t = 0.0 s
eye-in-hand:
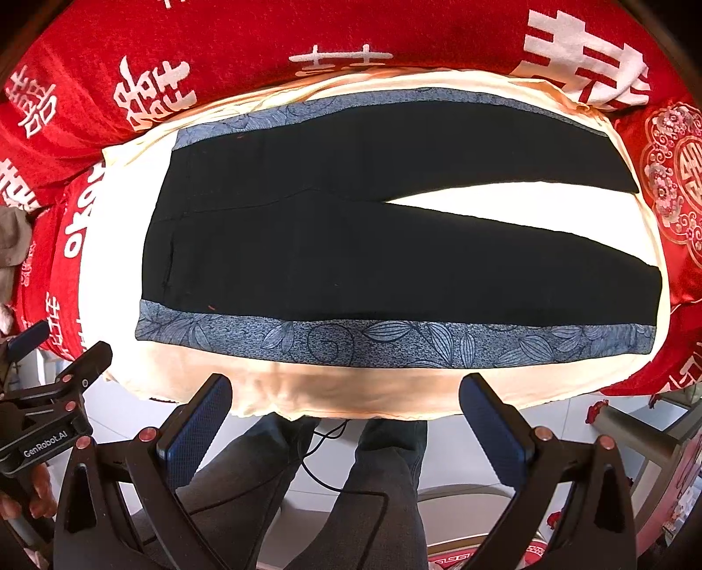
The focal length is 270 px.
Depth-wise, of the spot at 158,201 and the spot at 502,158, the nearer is the spot at 502,158.
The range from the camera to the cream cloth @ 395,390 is 0.296m.
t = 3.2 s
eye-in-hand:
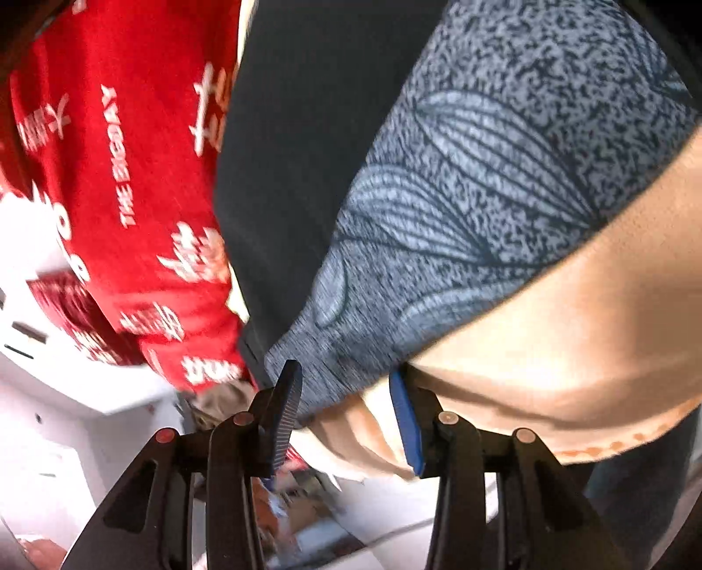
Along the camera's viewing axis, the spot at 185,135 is 0.330m out.
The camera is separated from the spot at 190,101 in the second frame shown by 0.283m.
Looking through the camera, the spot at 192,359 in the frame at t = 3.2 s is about 1.054m away.
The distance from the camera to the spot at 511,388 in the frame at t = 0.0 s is 0.264m.
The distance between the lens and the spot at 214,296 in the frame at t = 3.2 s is 0.696m.
